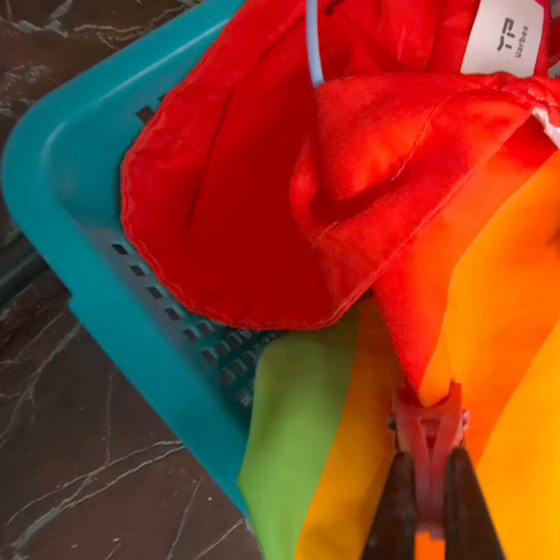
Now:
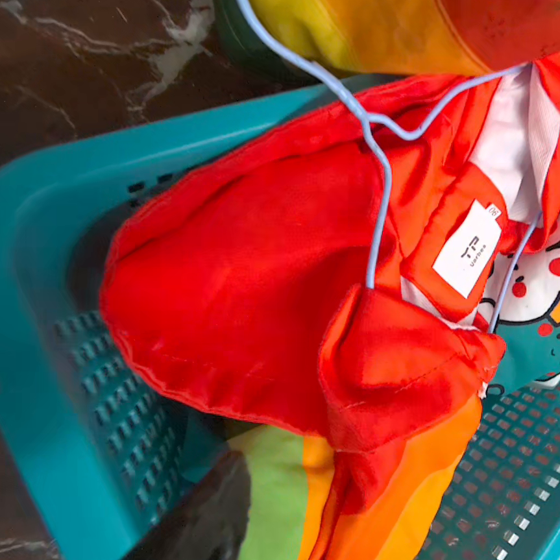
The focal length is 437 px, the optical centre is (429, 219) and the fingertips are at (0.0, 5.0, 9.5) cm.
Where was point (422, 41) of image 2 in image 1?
out of view
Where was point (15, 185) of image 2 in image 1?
[36, 130]
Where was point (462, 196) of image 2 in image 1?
out of view
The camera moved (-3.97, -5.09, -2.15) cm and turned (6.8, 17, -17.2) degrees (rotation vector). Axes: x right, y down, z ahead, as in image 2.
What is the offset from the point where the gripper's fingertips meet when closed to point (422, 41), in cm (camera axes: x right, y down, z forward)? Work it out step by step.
Match in image 1: out of view, so can't triangulate
Depth by eye ≈ 19.0 cm
Right of the camera ≈ -0.3 cm
Down from the camera ≈ -7.2 cm
Offset = (right, down, depth) - fingertips = (-0.3, -7.2, 19.0) - (0.0, 5.0, 9.5) = (-0.3, -12.2, 9.5) cm
Between the fingers? no
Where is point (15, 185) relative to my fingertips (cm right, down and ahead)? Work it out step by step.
Match in image 1: (36, 130)
Lens distortion: small
With the camera's turn undone = (36, 130) rotated by (-6.8, -17, 17.2) degrees = (-203, -17)
Disparity in x = -203 - 15 = -218 px
Pixels from centre = -203 - 429 = -632 px
Depth = (focal length · move right - pixels from centre · move ahead) / disparity = (437 · (-3.97) - (-632) · (-2.15)) / (-218) = (-1734.89 - 1358.8) / (-218) = -3093.69 / (-218) = 14.2 cm
Right of the camera = (x - centre x) · depth / focal length = (15 - 429) · 14.2 / 437 = -13.5 cm
Down from the camera = (y - centre y) · depth / focal length = (185 - 219) · 14.2 / 437 = -1.1 cm
Offset = (right, down, depth) - fingertips = (-13.5, -1.1, 14.2) - (0.0, 5.0, 9.5) = (-13.5, -6.1, 4.7) cm
Between the fingers? no
